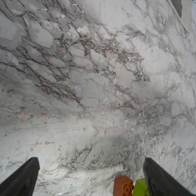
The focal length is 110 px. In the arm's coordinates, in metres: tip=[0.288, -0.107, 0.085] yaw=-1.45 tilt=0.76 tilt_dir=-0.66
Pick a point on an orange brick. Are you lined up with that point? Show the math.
Orange brick: at (123, 185)
Where the gripper would land, going straight down: (60, 140)
Error right in the picture ≈ 0.113 m
Error up in the picture ≈ -0.090 m
Picture right, in the arm's axes = (cos(yaw), sin(yaw)) = (cos(-1.45), sin(-1.45)) = (0.121, -0.993)
Picture up, in the arm's axes = (-sin(yaw), cos(yaw)) = (0.993, 0.121)
Move = error right × picture right + error up × picture up = 0.113 × (0.121, -0.993) + (-0.090) × (0.993, 0.121) = (-0.076, -0.123) m
New position = tip + move = (0.288, -0.107) + (-0.076, -0.123) = (0.212, -0.230) m
Length of the move = √((-0.076)² + (-0.123)²) = 0.145 m
Lined up (within 0.02 m)? 0.145 ≥ 0.02, so no
